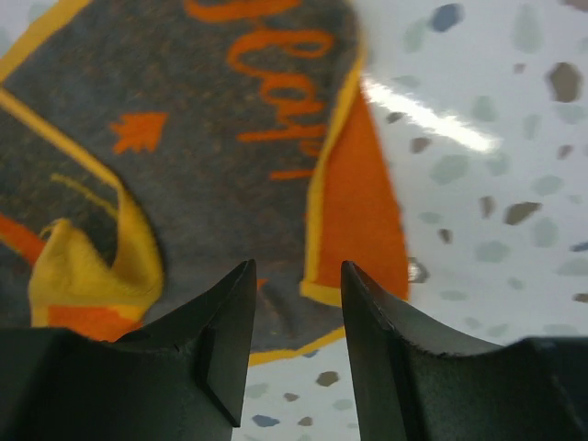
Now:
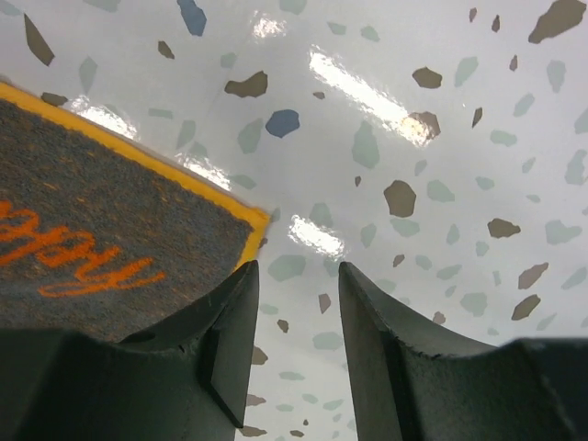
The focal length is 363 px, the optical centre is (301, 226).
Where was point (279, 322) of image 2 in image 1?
[441, 231]
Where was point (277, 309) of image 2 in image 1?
[439, 216]
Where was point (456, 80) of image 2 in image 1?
out of view
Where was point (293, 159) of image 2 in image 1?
[455, 54]
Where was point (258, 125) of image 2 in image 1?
[422, 24]
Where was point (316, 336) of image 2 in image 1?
[480, 246]
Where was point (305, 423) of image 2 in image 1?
hidden
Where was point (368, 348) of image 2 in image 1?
on the gripper
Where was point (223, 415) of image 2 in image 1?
on the gripper
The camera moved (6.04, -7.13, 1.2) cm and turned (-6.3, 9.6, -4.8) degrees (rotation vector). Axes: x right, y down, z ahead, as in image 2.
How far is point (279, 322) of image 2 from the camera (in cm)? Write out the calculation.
Match in image 1: (441, 231)
Lens distortion: small
Without the rotation = (441, 231) rotated by (6.3, -9.6, 4.8) degrees = (376, 200)
Disparity in y = 200 - 322 = -122 px
Pixels from centre = 200 - 226 = -26 px
Depth = (focal length · move down - pixels from centre · move ahead) / disparity = (363 · (-7.13) - (-26) · 1.2) / (-122) = (-2588.19 - (-31.2)) / (-122) = -2556.99 / (-122) = 21.0 cm
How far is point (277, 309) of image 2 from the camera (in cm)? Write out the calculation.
Match in image 1: (439, 216)
Lens distortion: small
Without the rotation = (439, 216) rotated by (6.3, -9.6, 4.8) degrees = (376, 186)
Disparity in y = 186 - 309 = -123 px
Pixels from centre = 186 - 226 = -40 px
Depth = (focal length · move down - pixels from centre · move ahead) / disparity = (363 · (-7.13) - (-40) · 1.2) / (-123) = (-2588.19 - (-48)) / (-123) = -2540.19 / (-123) = 20.7 cm
